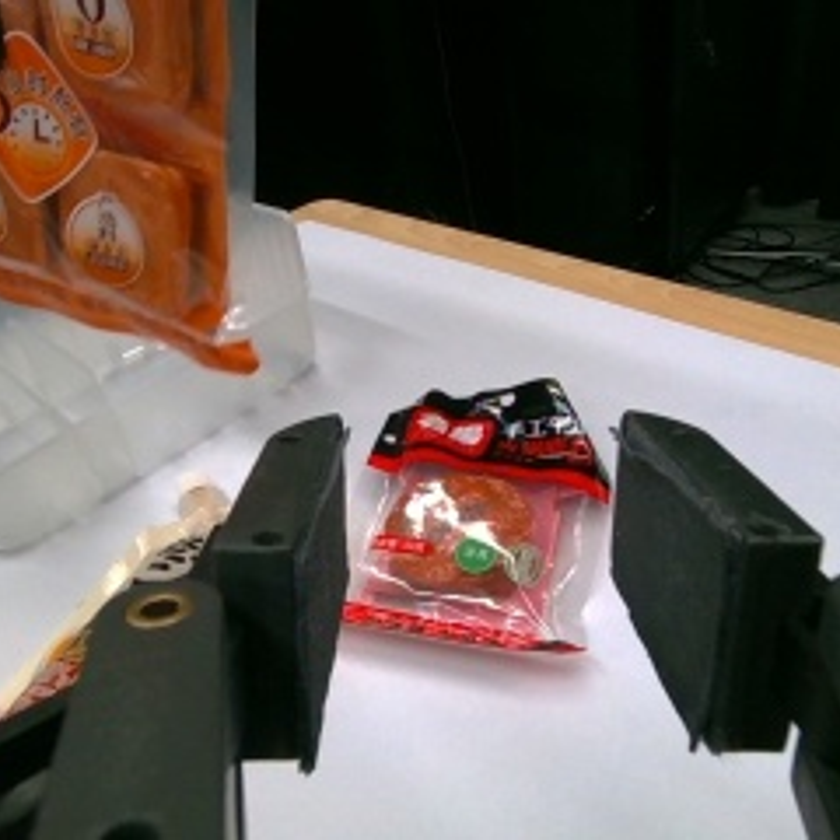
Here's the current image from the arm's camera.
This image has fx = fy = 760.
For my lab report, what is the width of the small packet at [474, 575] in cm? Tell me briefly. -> 9 centimetres or so.
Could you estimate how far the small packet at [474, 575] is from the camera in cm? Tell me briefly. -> It's roughly 29 centimetres from the lens.
